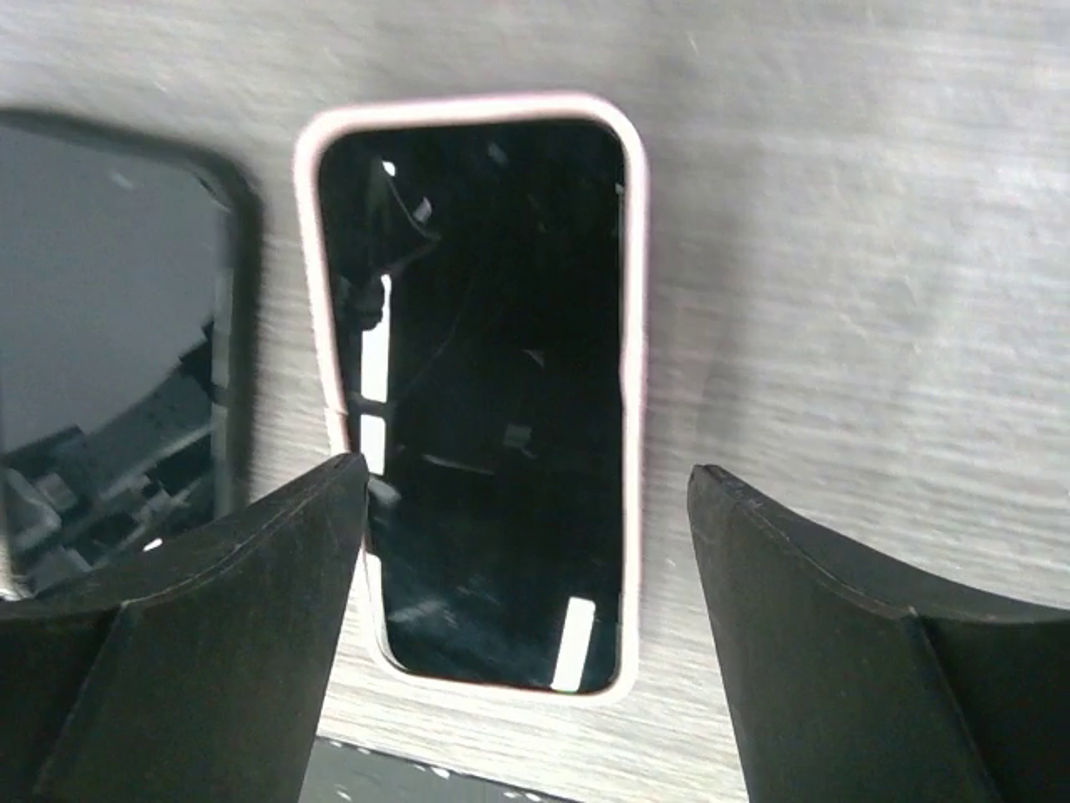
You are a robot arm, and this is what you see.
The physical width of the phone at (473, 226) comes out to 8 cm.
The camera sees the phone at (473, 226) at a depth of 15 cm.
